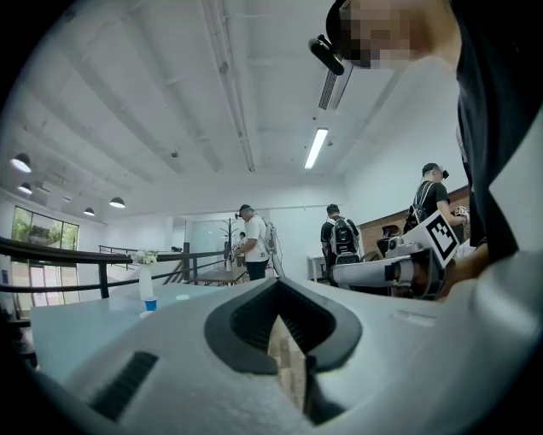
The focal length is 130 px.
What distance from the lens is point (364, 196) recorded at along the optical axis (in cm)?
303.8

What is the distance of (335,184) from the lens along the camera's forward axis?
3.931 meters

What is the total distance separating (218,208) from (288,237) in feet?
7.430

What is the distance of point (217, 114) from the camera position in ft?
6.920

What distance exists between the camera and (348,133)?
2.330m

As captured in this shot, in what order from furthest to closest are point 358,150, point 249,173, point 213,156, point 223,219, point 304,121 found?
point 223,219
point 249,173
point 213,156
point 358,150
point 304,121

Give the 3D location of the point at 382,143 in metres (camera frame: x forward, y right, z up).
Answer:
(2.100, 2.507, 1.696)

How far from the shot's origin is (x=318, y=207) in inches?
148.93

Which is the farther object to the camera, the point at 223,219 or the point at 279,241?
the point at 223,219

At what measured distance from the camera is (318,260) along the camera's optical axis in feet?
9.680

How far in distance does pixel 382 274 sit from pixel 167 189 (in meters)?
5.577

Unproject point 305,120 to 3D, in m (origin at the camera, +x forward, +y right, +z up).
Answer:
(2.266, 0.699, 2.059)

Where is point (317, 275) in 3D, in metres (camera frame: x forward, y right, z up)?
(2.875, 1.106, -1.425)

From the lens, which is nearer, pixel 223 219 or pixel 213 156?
pixel 213 156

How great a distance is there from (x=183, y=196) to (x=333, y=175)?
5180 millimetres

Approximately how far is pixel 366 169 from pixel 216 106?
12.537 ft

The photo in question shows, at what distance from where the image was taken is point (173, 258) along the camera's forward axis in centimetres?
135.4

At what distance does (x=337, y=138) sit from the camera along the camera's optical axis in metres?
2.533

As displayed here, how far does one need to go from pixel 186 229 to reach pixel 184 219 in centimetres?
45.8

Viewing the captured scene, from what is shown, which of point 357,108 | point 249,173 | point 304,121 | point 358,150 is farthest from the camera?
point 249,173

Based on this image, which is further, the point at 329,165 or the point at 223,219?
the point at 223,219

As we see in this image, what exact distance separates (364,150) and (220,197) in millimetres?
4394

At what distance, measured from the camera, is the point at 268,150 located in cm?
324.1
